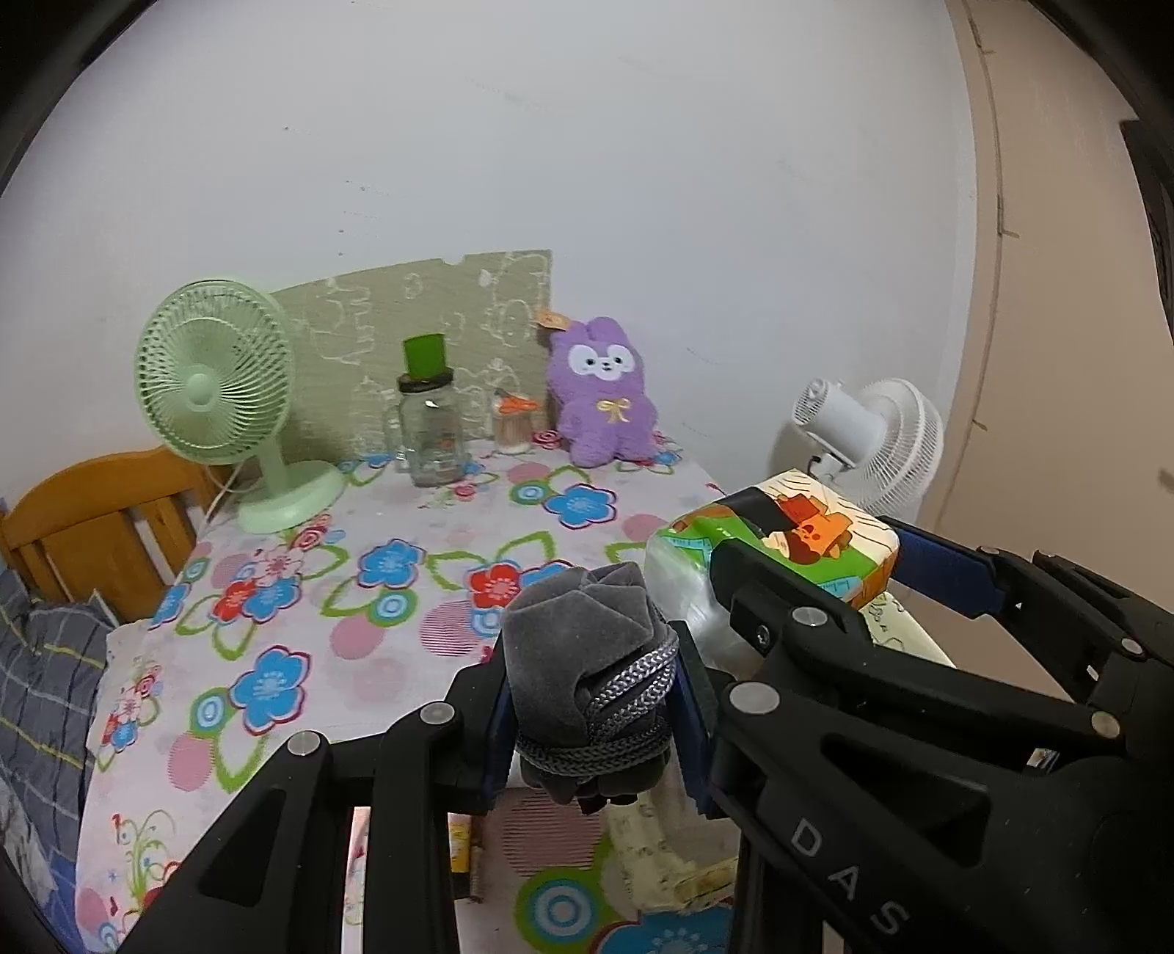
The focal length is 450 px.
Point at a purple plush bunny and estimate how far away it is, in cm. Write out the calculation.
Position in the image: (602, 388)
Opposite edges: (551, 401), (645, 387)
Span in pixels = √((645 - 551)² + (401 - 387)²) = 95 px
Physical span ≈ 13.0 cm
Depth = focal length · physical span / span in pixels = 450 · 13.0 / 95 = 61.6 cm
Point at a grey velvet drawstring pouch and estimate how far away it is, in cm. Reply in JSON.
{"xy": [587, 646], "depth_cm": 8.4}
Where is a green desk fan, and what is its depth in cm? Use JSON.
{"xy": [219, 382], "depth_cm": 32.5}
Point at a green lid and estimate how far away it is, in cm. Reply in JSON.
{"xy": [425, 356], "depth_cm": 47.8}
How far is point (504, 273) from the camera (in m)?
0.565
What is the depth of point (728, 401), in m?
0.773
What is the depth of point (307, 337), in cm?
52.0
